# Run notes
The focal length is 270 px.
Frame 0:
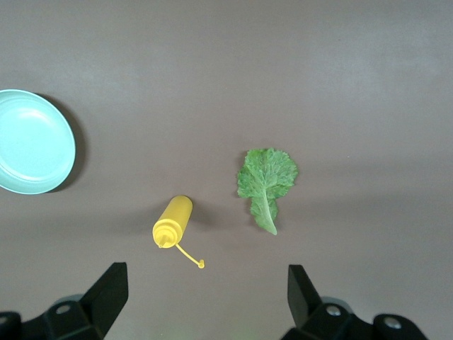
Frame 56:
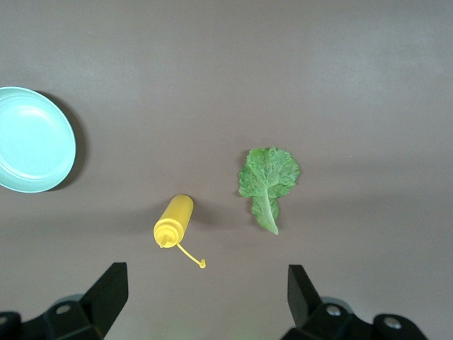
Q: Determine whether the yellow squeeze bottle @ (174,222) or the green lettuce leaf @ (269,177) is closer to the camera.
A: The yellow squeeze bottle.
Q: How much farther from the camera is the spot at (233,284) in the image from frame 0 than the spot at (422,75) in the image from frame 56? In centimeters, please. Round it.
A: 10 centimetres.
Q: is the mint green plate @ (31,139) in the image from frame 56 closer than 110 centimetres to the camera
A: Yes.
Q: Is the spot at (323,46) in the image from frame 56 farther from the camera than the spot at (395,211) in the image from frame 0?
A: No.
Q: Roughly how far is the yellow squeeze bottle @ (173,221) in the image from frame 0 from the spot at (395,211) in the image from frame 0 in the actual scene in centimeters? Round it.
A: 46 centimetres.
